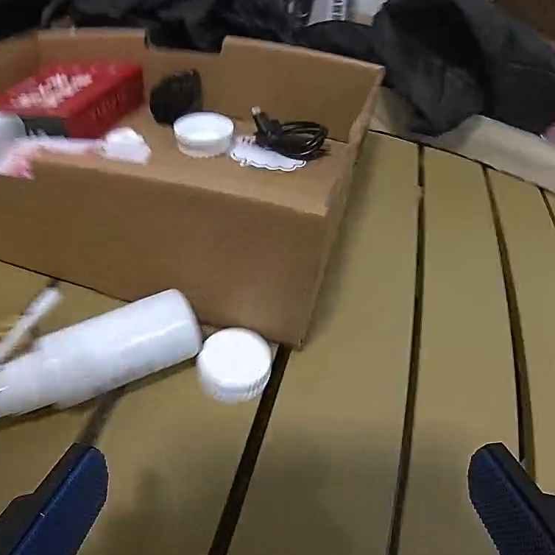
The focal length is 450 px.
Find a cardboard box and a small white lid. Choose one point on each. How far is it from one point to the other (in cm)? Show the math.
Cardboard box: pixel (241, 238), depth ≈ 15.6 cm
Small white lid: pixel (236, 357), depth ≈ 17.4 cm
Difference across the image ≈ 4.3 cm
Depth difference = 17.4 - 15.6 = 1.8 cm
Distance = √(difference across the image² + depth difference²) = √(4.3² + 1.8²) = 4.7 cm
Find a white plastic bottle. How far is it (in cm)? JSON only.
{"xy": [85, 361], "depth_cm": 14.7}
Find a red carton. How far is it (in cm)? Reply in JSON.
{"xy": [81, 101], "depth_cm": 26.7}
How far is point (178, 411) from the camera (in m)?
0.167
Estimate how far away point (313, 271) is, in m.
0.159
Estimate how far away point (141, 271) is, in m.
0.181
